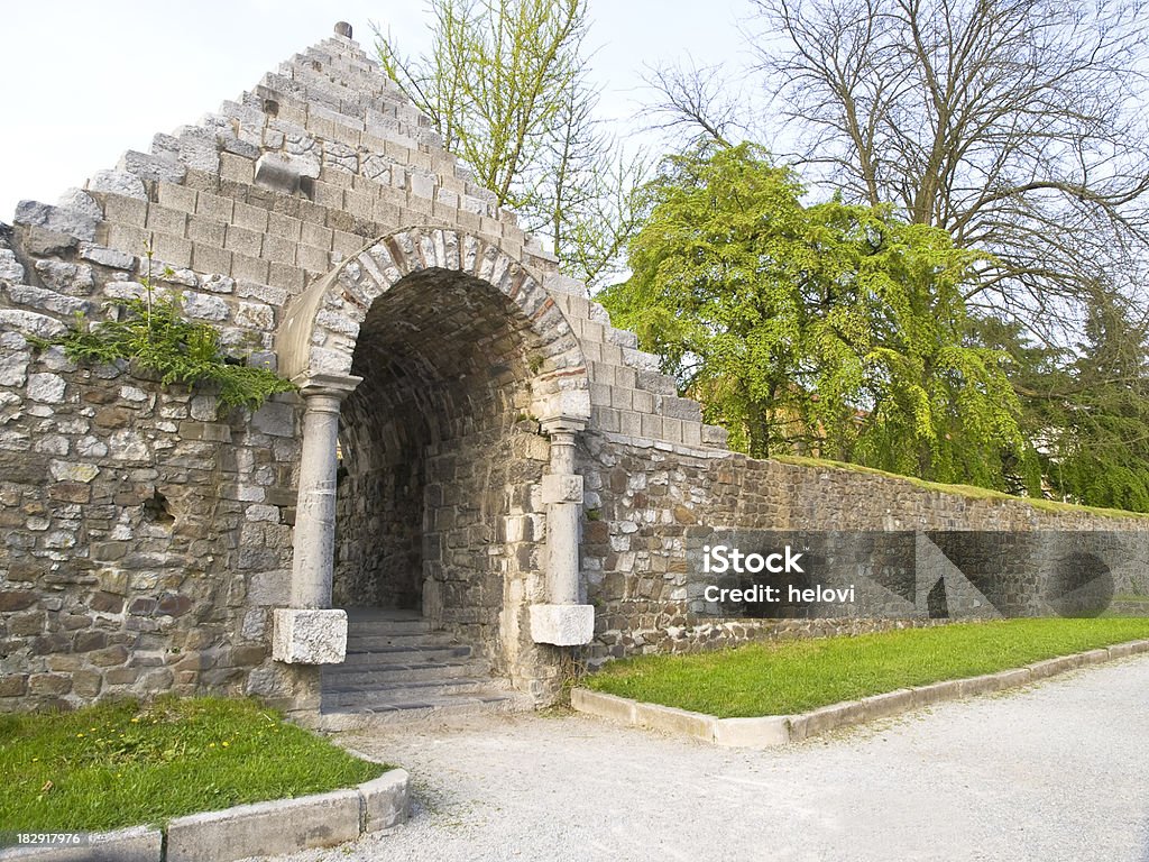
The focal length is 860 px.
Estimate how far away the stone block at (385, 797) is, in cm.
417.2
